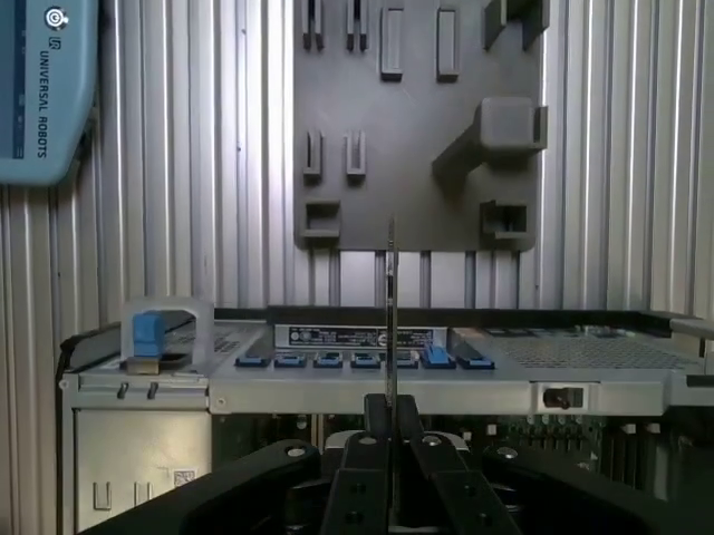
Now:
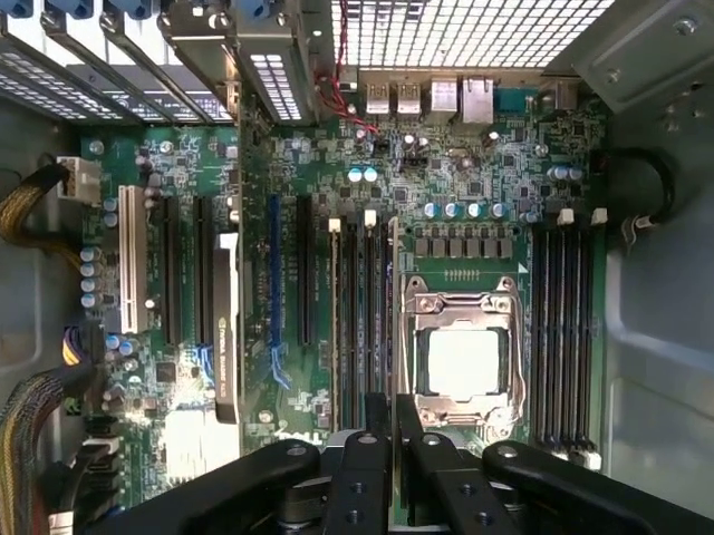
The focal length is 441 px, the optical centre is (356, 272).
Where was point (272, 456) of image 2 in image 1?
on the gripper
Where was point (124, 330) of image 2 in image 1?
hidden
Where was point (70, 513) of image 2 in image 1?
out of view
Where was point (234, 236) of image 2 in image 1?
hidden
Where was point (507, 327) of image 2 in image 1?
hidden
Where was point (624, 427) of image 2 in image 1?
out of view
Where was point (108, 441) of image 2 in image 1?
out of view
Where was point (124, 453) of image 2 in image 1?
out of view
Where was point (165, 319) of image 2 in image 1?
hidden
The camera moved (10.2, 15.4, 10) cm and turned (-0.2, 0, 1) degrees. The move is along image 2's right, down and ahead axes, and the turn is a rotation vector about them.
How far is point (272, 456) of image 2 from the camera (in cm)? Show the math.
In image 1: it moves with the camera, so can't triangulate
Depth ≈ 9.7 cm
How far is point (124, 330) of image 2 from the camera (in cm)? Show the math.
In image 1: hidden, so can't triangulate
Depth ≈ 25.2 cm
